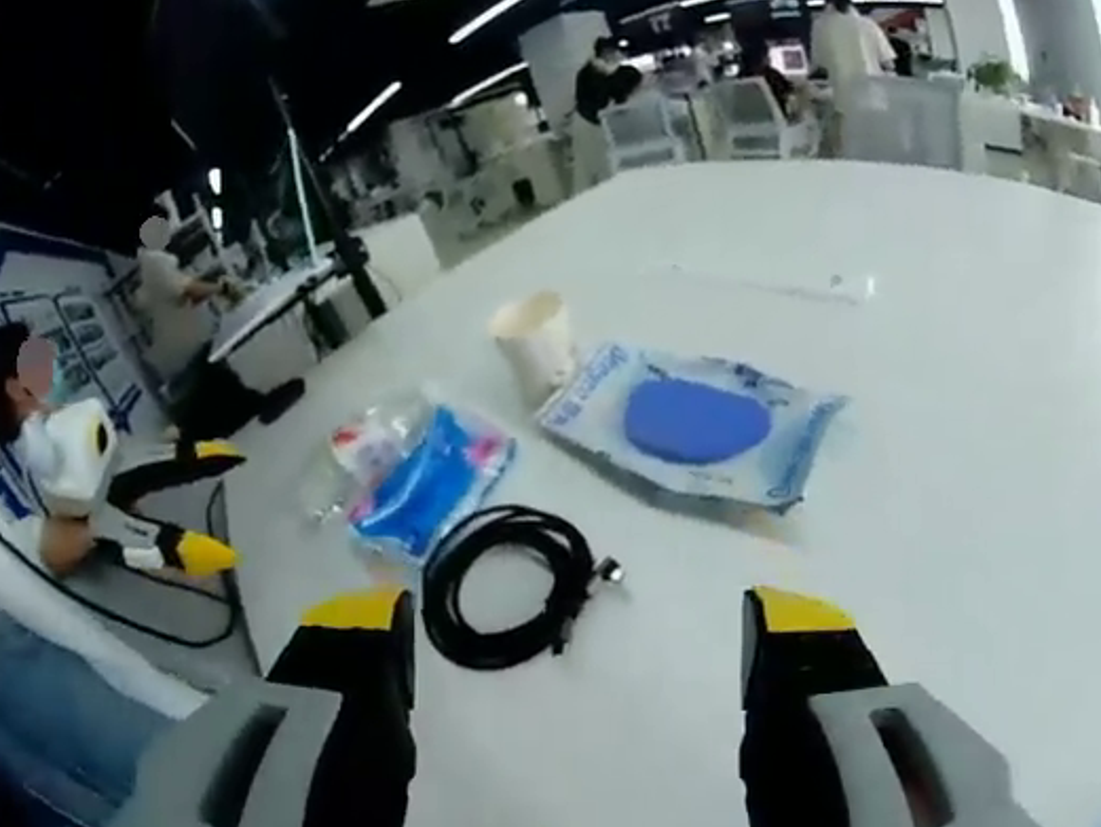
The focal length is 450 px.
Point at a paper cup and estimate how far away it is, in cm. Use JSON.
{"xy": [550, 364], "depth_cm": 35.3}
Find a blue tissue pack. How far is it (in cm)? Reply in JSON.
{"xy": [723, 432], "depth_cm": 27.7}
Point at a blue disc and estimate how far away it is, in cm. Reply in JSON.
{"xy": [677, 421], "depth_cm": 29.8}
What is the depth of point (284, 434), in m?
0.55
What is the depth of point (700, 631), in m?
0.19
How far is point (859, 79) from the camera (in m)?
0.99
